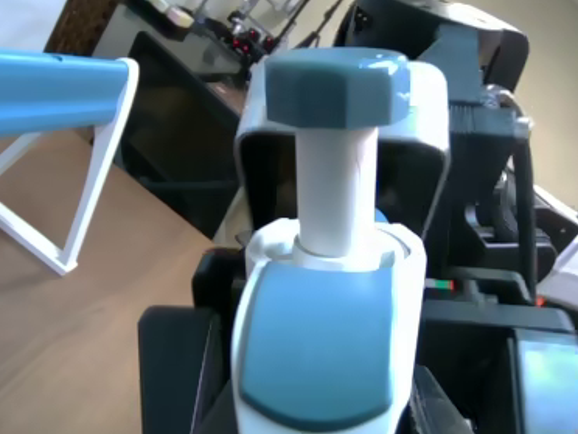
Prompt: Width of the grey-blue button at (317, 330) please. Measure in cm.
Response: Approximately 1.9 centimetres.

